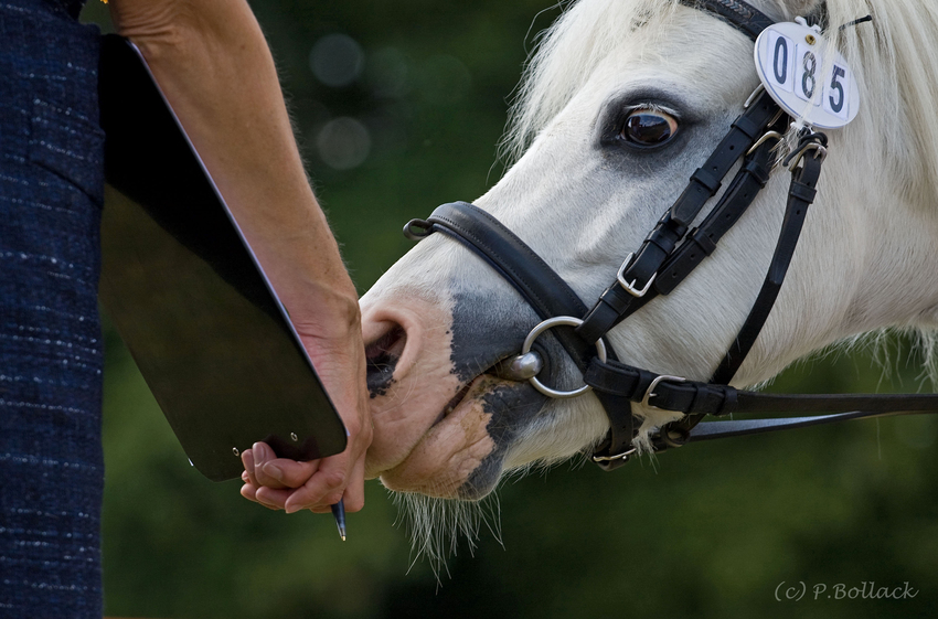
Question: What's the z-distance of the metal bit ring at pixel (x=537, y=333) from the camera? Tell me briefly.
Answer: Estimated at 1009 millimeters.

Question: What's the z-distance of the white number tag at pixel (x=806, y=75) from the camera? Tell me briefly.
Answer: Estimated at 1066 millimeters.

Question: What's the z-distance of the black clipboard at pixel (x=195, y=290) from the camera? Tell me briefly.
Answer: Estimated at 821 millimeters.

Question: What's the z-distance of the spot at pixel (x=296, y=238) from the camera? Tell me briefly.
Answer: Estimated at 830 millimeters.

Question: What's the z-distance of the spot at pixel (x=583, y=335) from the camera? Tell me briefly.
Answer: Estimated at 1014 millimeters.

Question: What's the z-distance of the spot at pixel (x=582, y=256) from the camera? Tell me briefly.
Answer: Estimated at 1039 millimeters.

